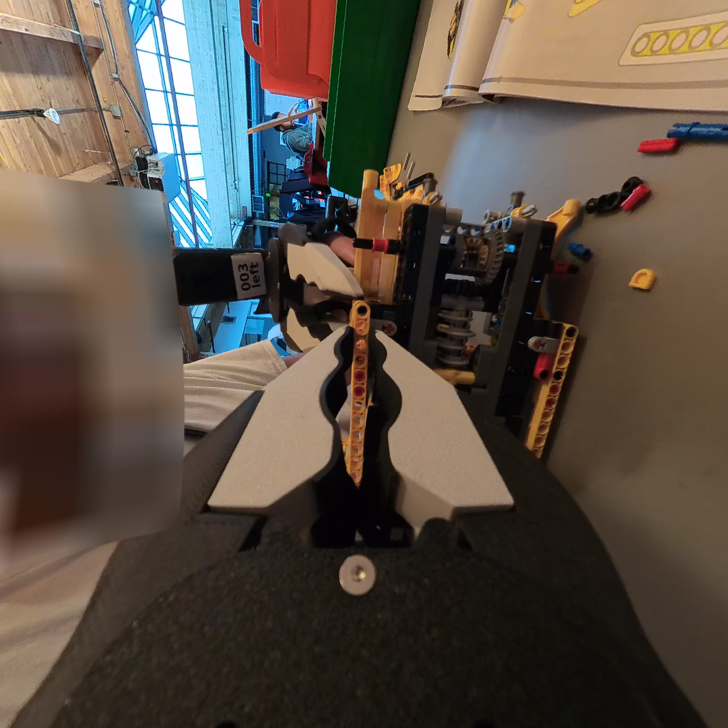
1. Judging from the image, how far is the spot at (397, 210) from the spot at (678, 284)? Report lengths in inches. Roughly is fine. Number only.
5
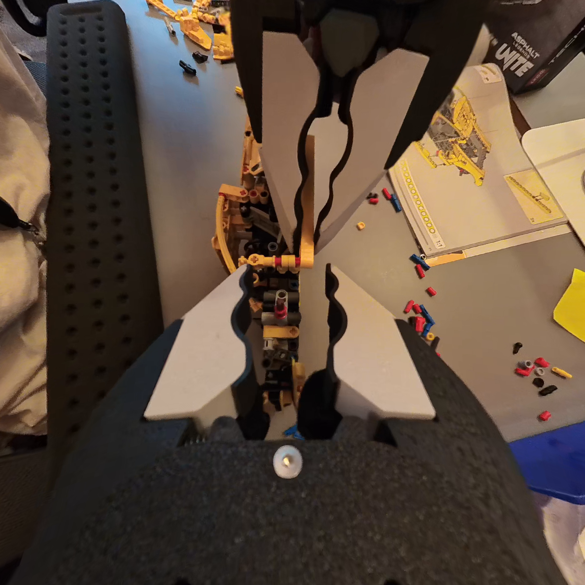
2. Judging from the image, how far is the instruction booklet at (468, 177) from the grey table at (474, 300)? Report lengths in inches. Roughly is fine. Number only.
6
